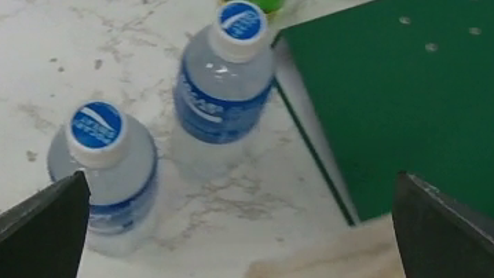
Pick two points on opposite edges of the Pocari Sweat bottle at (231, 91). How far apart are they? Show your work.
True size: about 5.8 cm
Edge pixels: (178, 79), (266, 100)
Apparent size = sqrt((266 - 178)^2 + (100 - 79)^2) = 90 px
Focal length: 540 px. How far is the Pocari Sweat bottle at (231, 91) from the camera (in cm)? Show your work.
Distance = focal length * true size / apparent size = 540 * 5.8 / 90 = 34.8 cm
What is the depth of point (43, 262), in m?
0.12
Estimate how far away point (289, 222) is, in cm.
47.4
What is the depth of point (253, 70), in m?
0.32
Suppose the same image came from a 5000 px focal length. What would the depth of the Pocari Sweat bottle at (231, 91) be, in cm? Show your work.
Distance = focal length * true size / apparent size = 5000 * 5.8 / 90 = 322.2 cm
